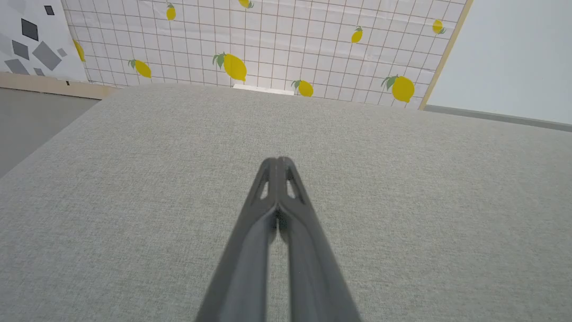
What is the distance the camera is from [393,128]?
1.134 feet

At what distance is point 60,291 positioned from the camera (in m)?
0.153

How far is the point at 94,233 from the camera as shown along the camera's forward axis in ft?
0.599

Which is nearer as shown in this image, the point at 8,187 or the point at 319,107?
the point at 8,187

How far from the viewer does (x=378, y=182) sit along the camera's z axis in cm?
25.9

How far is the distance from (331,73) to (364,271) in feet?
2.386

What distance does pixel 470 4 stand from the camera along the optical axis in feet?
2.248

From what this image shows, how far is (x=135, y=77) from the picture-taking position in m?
0.844

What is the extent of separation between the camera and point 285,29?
2.426ft

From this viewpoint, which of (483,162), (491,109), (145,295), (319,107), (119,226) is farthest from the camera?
(491,109)

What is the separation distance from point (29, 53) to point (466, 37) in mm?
1488

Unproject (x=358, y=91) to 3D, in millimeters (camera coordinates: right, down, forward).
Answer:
(234, -226, 849)

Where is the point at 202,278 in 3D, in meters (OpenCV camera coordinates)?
(-0.054, 0.075, 0.168)

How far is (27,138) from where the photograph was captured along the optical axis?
2.364 ft

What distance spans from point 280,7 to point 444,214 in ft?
2.239

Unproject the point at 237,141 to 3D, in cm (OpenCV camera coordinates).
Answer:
(-5.3, -2.1, 28.0)

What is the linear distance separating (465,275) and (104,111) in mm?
413

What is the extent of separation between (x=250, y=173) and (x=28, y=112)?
3.394ft

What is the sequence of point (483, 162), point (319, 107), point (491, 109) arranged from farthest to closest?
point (491, 109)
point (319, 107)
point (483, 162)

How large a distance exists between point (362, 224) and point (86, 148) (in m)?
0.277

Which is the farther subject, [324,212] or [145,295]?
[324,212]

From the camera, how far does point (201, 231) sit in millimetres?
193

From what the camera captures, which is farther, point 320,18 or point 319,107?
point 320,18
